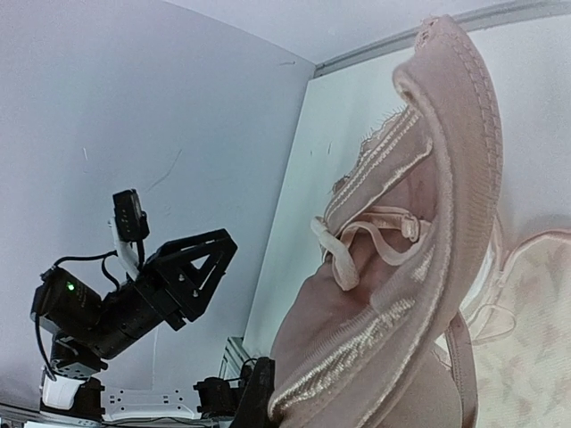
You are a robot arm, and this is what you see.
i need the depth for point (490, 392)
23.6 centimetres from the camera.
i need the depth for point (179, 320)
27.5 centimetres from the camera.
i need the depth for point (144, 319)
28.2 centimetres from the camera.
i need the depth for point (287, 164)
73.0 centimetres from the camera.
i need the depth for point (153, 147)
59.9 centimetres from the camera.
